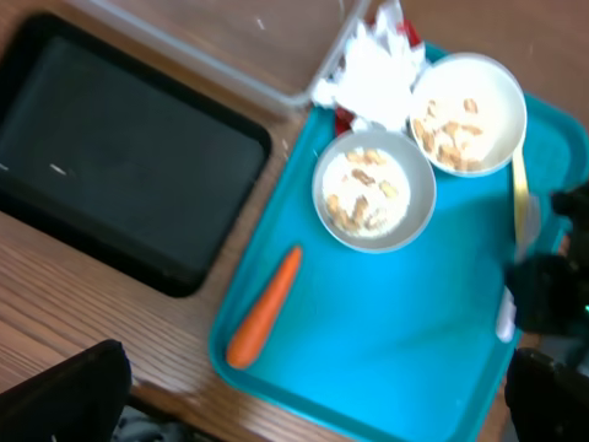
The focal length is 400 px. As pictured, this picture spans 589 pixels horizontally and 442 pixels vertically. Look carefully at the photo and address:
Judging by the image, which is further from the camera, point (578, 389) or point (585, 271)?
point (585, 271)

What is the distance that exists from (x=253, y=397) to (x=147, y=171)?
0.26 metres

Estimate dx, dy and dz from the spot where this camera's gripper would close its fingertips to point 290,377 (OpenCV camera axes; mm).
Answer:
(-9, 132, 328)

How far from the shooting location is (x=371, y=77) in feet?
1.22

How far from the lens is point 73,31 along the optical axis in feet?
1.38

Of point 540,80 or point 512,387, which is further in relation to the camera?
point 540,80

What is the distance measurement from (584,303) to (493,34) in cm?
31.5

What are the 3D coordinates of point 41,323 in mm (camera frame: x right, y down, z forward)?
(-259, 105, 423)

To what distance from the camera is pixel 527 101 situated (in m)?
0.42

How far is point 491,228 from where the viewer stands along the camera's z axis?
0.43 metres

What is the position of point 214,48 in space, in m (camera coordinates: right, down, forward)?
(-0.085, -0.183, 0.428)

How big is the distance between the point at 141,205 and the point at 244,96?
0.511 ft

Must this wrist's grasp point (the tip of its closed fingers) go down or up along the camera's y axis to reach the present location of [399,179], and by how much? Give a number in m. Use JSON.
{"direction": "up", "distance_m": 0.078}

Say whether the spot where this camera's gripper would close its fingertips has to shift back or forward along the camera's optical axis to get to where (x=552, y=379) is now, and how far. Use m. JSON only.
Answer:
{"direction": "back", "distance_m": 0.020}

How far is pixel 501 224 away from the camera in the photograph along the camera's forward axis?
429 millimetres

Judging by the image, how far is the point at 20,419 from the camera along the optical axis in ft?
0.21

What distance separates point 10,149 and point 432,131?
0.44 m

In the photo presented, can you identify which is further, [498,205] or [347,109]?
[498,205]

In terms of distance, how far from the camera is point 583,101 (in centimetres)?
43.8

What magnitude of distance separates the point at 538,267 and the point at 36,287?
1.563ft

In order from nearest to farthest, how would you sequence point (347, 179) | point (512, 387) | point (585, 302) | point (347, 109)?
1. point (512, 387)
2. point (585, 302)
3. point (347, 109)
4. point (347, 179)

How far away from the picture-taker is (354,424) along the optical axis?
0.42m

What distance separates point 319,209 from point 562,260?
214 millimetres

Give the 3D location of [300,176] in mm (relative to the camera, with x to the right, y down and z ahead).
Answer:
(7, -48, 426)

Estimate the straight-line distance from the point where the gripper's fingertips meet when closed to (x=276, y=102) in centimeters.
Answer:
28.8

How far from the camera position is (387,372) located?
0.42 m

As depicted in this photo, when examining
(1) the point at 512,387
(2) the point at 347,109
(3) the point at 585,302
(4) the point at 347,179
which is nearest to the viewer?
(1) the point at 512,387
